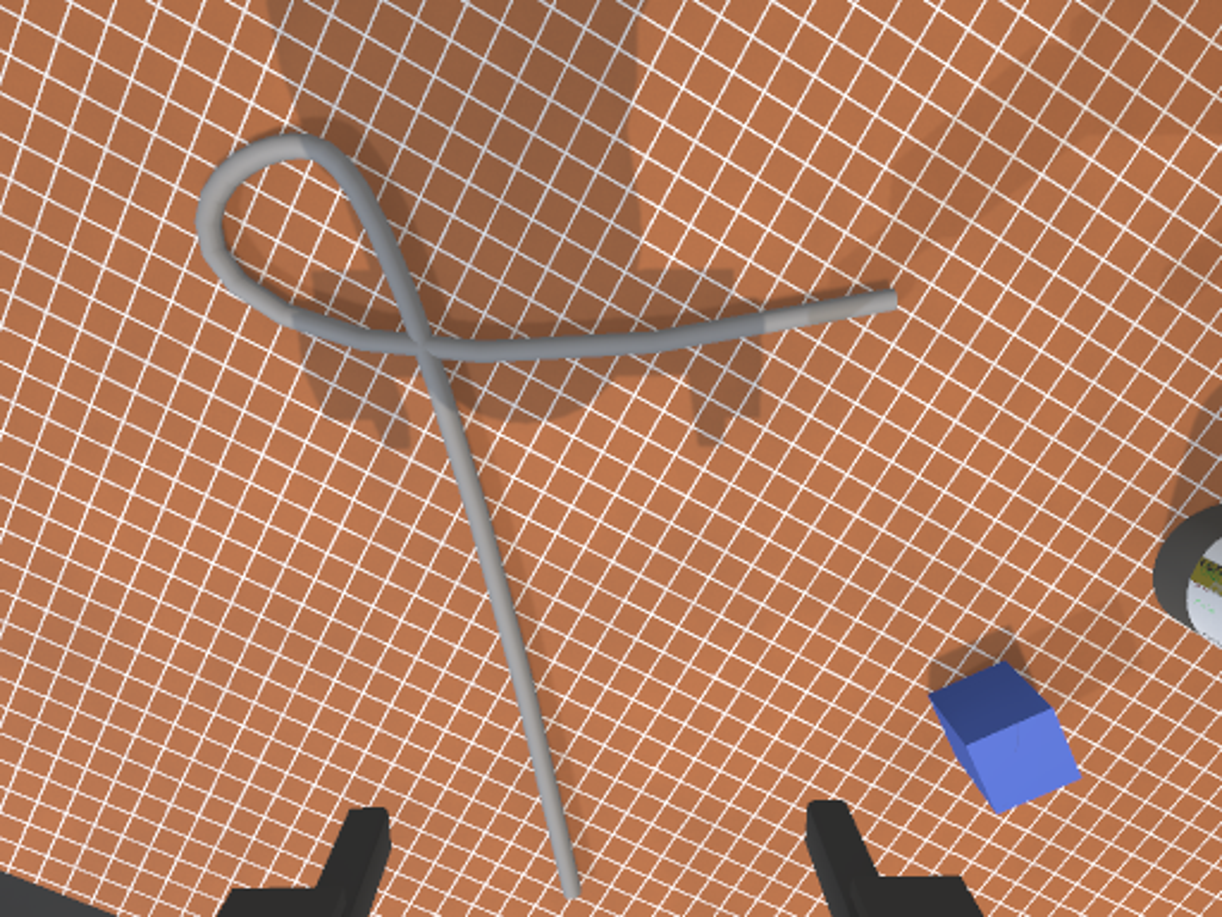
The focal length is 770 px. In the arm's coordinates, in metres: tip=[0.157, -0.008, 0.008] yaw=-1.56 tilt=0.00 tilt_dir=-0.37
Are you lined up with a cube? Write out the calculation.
Cube: pixel (1006, 736)
Spot straight below the gripper: (596, 594)
Error right in the image ≈ 0.122 m
Error up in the image ≈ -0.034 m
Image right, in the arm's axes = (cos(yaw), sin(yaw)) = (cos(-1.56), sin(-1.56)) = (0.011, -1.000)
Image up, in the arm's axes = (-sin(yaw), cos(yaw)) = (1.000, 0.011)
Move = error right × image right + error up × image up = 0.122 × (0.011, -1.000) + (-0.034) × (1.000, 0.011) = (-0.033, -0.122) m
Goal = tip + move = (0.157, -0.008) + (-0.033, -0.122) = (0.124, -0.130) m
Distance to move = √((-0.033)² + (-0.122)²) = 0.126 m
Lined up (within 0.02 m)? 0.126 ≥ 0.02, so no
